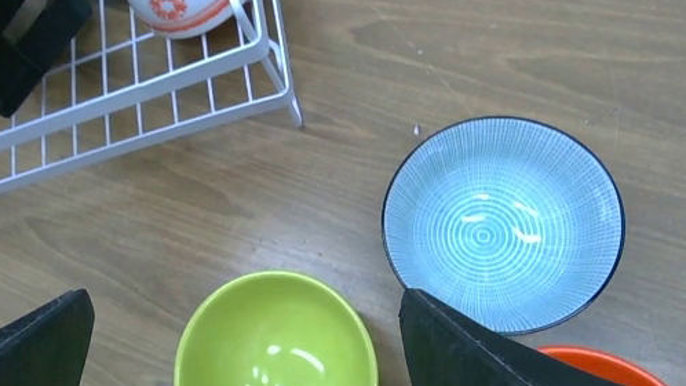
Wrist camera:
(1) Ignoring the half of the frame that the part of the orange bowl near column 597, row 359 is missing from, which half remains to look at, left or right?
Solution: right
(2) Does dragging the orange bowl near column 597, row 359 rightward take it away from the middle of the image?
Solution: yes
